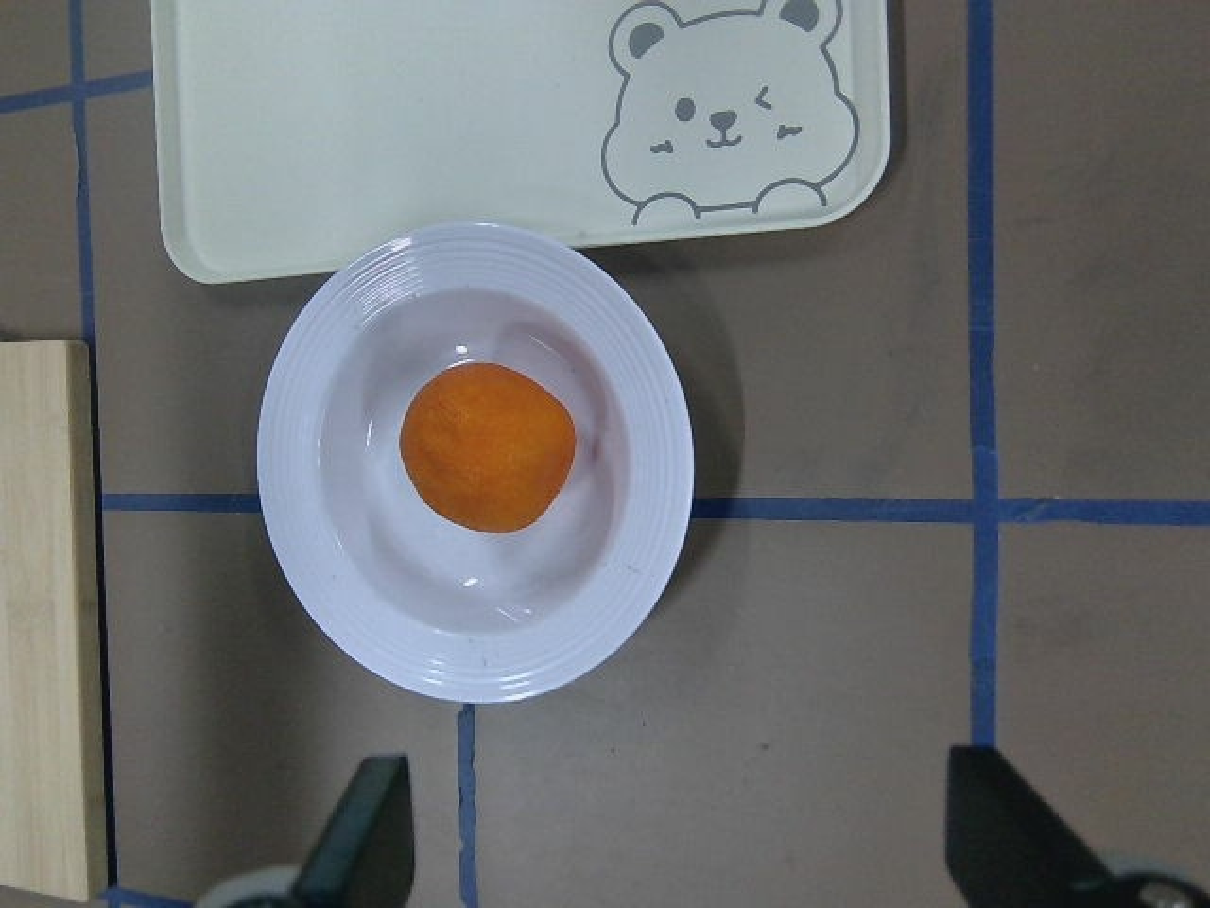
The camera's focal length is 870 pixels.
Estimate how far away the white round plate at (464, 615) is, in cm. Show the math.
Actual size ≈ 22.2 cm
Opposite edges: (474, 224), (474, 700)
Size in pixels = 700 − 224 = 476 px
Distance = focal length × actual size / size in pixels = 870 × 22.2 / 476 = 40.6 cm
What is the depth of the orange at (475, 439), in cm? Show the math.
Actual size ≈ 7.4 cm
Opposite edges: (415, 399), (557, 494)
Size in pixels = √((557 − 415)² + (494 − 399)²) = 171 px
Distance = focal length × actual size / size in pixels = 870 × 7.4 / 171 = 37.6 cm
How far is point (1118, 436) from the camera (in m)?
0.354
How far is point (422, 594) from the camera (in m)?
0.433
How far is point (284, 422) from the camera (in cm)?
43.4
